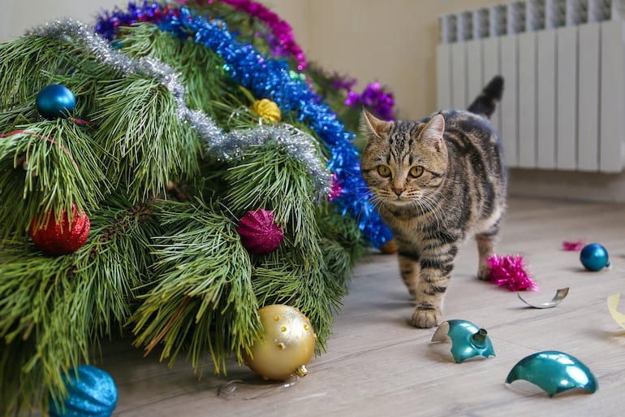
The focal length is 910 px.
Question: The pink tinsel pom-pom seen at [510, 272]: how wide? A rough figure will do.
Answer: 5 centimeters

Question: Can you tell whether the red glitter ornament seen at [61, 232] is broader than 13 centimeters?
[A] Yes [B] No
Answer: [B]

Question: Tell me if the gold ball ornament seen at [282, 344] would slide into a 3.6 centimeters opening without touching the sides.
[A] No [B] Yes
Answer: [A]

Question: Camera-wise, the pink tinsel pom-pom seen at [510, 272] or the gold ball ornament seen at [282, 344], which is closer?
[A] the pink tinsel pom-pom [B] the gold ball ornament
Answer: [B]

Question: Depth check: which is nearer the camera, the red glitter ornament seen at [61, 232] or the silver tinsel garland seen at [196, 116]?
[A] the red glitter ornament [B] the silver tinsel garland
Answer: [A]

